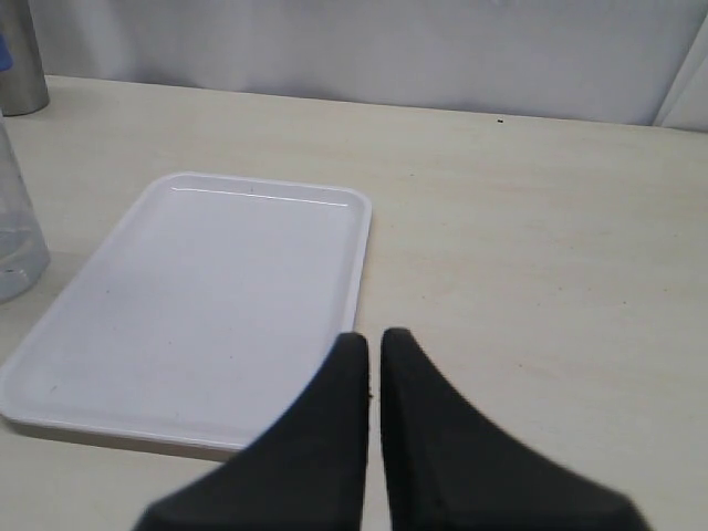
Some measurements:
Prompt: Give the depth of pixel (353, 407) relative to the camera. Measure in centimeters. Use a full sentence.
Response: Pixel (353, 407) appears at a camera distance of 8.3 cm.

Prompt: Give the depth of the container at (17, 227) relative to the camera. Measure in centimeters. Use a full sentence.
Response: The container at (17, 227) appears at a camera distance of 37.7 cm.

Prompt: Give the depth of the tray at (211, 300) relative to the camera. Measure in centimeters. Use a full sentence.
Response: The tray at (211, 300) appears at a camera distance of 40.1 cm.

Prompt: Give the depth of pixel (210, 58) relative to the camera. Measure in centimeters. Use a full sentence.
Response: Pixel (210, 58) appears at a camera distance of 69.6 cm.

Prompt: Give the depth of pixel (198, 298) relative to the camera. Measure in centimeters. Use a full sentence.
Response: Pixel (198, 298) appears at a camera distance of 40.2 cm.

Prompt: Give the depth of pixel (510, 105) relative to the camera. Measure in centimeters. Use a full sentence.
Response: Pixel (510, 105) appears at a camera distance of 67.8 cm.

